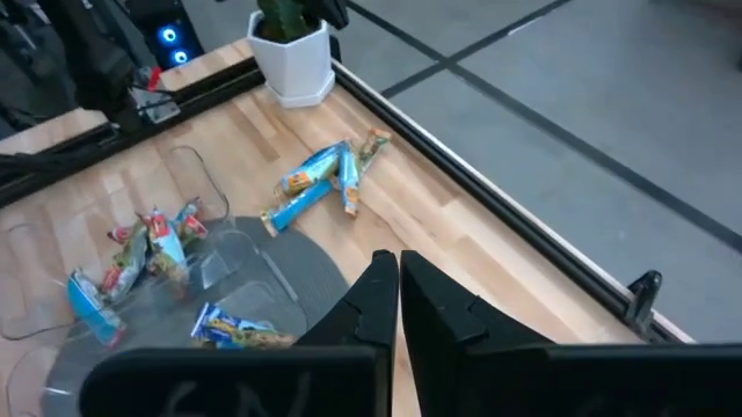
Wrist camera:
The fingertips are 14 inches off the table.
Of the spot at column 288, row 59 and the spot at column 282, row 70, the spot at column 282, row 70 is lower.
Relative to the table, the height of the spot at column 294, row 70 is 3 inches.
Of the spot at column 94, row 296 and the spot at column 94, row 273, the spot at column 94, row 273 is lower.
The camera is 18 inches above the table.
